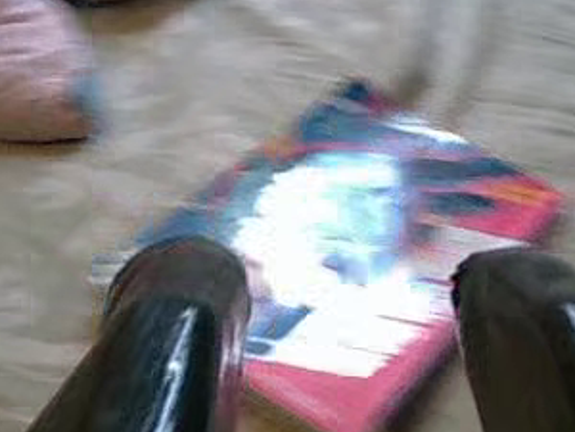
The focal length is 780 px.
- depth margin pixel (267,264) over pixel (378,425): 62 mm
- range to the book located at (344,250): 364 mm
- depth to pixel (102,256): 375 mm
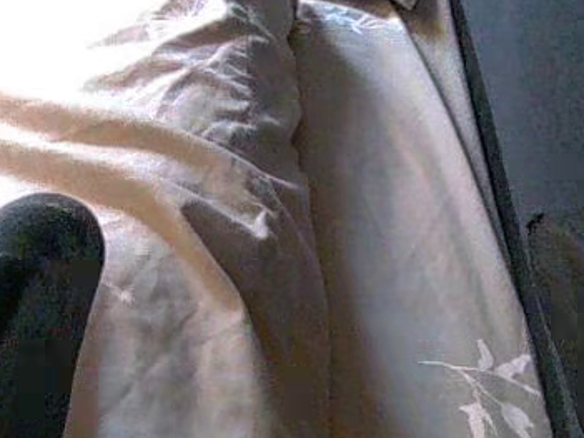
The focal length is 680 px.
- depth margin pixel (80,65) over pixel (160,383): 165 mm
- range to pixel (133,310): 285 mm
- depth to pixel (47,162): 353 mm
